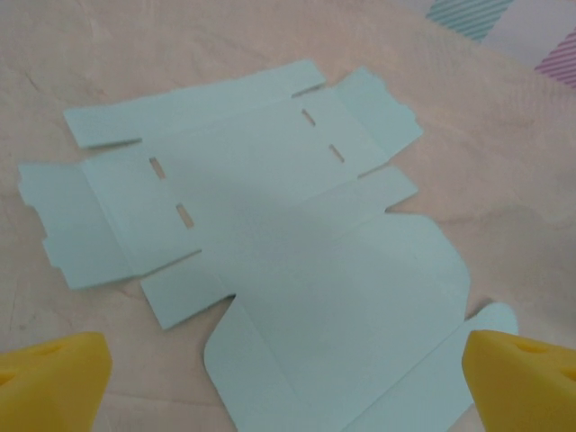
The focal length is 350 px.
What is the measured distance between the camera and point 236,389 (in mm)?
205

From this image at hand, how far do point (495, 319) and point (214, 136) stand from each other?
0.265 m

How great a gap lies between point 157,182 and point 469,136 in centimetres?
32.2

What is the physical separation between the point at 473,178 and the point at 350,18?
24.9 cm

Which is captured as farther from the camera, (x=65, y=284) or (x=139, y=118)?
(x=139, y=118)

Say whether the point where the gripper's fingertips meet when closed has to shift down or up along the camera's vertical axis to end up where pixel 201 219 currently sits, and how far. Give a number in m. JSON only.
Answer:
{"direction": "up", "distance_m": 0.034}

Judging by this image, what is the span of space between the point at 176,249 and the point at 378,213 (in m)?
0.163

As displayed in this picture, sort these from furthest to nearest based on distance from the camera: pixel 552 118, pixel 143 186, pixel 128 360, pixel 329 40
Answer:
pixel 552 118 → pixel 329 40 → pixel 143 186 → pixel 128 360

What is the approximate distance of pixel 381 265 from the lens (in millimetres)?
270

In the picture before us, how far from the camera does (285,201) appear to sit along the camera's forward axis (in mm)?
278

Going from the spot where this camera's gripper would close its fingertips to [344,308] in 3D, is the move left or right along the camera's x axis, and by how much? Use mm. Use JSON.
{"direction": "right", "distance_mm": 42}

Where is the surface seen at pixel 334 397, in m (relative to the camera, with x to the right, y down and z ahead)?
(0.032, 0.111, 0.216)

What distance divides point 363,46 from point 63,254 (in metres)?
0.374

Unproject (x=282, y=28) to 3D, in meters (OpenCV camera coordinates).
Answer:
(-0.001, -0.209, 0.388)

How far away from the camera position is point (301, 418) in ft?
0.675

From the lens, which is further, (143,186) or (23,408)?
(143,186)

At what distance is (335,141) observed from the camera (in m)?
0.322

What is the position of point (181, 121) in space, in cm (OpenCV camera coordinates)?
(-8.4, -7.9, 29.0)

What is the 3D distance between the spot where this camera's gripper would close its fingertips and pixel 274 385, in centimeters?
13.5

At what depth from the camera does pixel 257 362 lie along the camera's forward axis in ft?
0.706

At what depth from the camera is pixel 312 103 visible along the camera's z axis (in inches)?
13.34

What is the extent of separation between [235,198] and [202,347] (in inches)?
4.29

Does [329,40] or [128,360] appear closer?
[128,360]

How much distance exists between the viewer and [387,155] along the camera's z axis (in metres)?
0.330

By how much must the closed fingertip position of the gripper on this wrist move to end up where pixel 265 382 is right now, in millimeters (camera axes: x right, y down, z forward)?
(-11, 64, 118)

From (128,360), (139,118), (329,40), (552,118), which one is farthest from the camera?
(552,118)

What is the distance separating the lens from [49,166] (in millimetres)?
243
